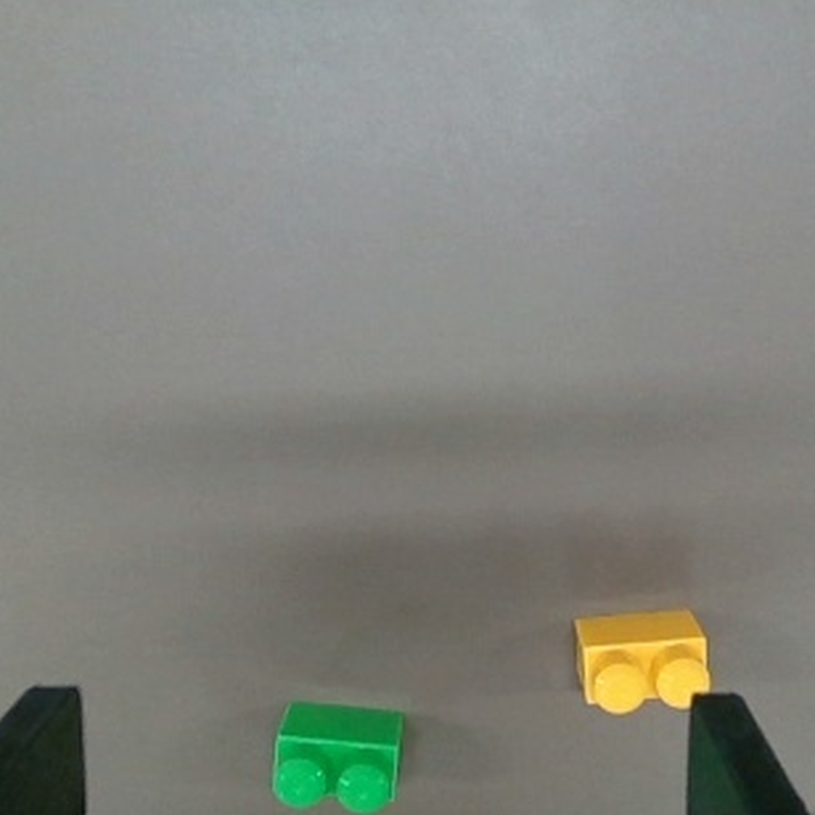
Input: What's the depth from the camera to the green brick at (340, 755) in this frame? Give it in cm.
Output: About 51.7 centimetres.
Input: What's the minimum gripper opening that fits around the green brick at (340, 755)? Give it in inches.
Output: About 2.5 inches.
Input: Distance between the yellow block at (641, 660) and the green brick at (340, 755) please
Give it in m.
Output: About 0.160 metres.
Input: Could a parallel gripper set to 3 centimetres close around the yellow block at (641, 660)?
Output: No.
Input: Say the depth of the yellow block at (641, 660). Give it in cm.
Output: About 50.9 centimetres.
